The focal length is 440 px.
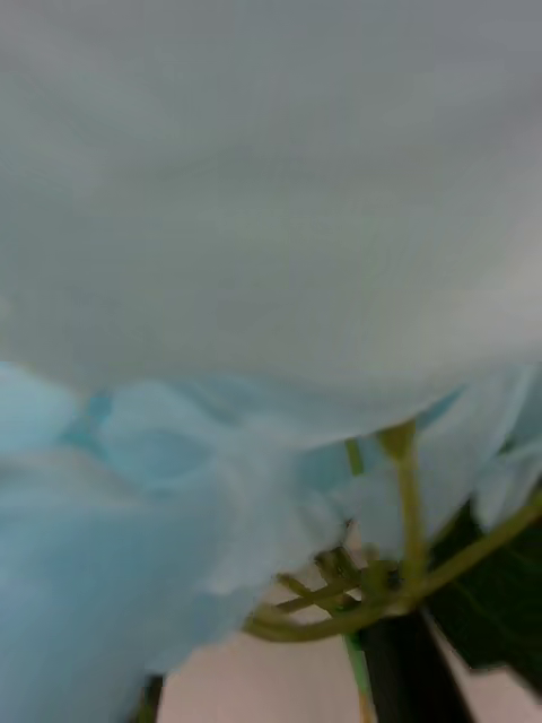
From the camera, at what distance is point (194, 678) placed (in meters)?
0.130

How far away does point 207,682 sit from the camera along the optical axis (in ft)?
0.427
